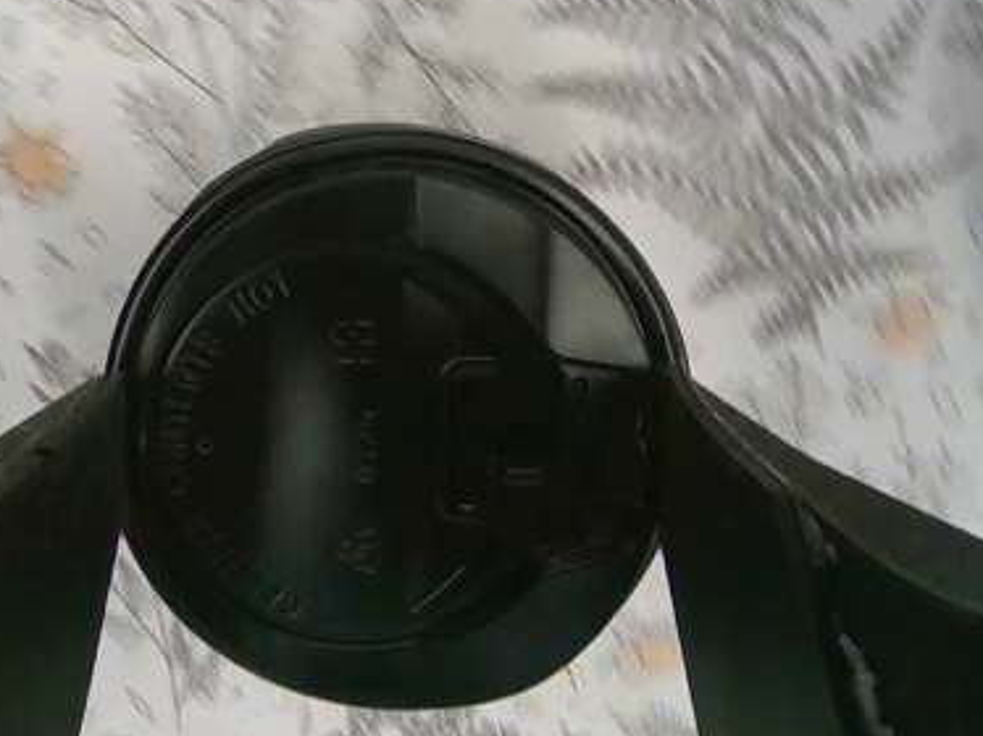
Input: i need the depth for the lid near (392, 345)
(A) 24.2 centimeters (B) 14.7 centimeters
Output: B
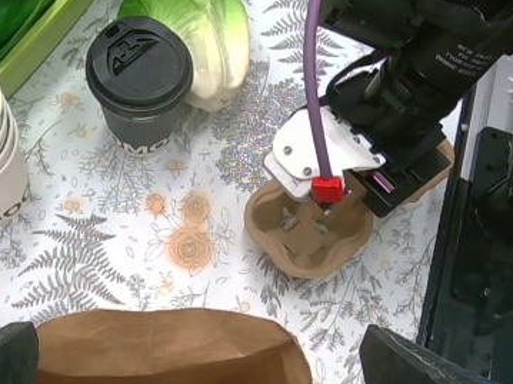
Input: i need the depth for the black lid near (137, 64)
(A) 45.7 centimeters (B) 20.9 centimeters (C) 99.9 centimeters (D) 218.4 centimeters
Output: A
